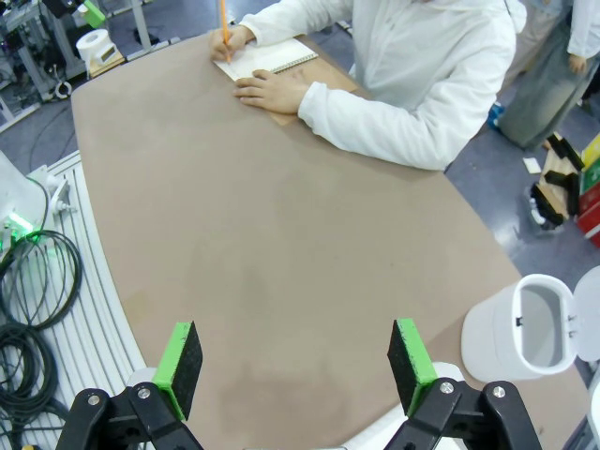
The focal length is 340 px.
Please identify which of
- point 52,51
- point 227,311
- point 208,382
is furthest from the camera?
point 52,51

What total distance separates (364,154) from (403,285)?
0.247 meters

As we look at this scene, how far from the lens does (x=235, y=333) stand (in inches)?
17.82

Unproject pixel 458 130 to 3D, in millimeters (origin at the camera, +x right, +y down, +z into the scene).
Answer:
(272, -175, 529)

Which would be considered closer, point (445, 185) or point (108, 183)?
point (108, 183)

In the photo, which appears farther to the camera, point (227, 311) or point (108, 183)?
point (108, 183)

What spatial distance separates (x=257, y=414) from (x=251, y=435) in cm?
3.0

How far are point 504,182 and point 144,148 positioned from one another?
1896 mm

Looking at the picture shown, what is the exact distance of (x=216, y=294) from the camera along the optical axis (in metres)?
0.474

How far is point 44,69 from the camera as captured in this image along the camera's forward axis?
5.496 ft

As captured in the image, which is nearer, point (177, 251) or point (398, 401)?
point (398, 401)

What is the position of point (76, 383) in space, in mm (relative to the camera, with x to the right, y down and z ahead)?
(-434, 292, 509)

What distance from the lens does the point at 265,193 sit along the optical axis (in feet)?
1.816

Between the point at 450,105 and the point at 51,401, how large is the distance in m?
0.930

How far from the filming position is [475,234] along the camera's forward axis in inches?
21.71

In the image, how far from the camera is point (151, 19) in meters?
2.261

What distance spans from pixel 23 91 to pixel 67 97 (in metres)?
0.435

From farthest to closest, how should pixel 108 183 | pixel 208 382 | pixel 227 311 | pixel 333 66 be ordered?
pixel 333 66 → pixel 108 183 → pixel 227 311 → pixel 208 382

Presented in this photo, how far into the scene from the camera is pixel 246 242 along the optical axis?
1.687ft

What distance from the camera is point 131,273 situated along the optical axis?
477 millimetres

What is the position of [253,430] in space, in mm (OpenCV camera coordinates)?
(-63, 262, 395)

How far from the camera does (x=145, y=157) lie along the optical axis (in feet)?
1.876

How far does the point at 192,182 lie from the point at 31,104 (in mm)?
2296
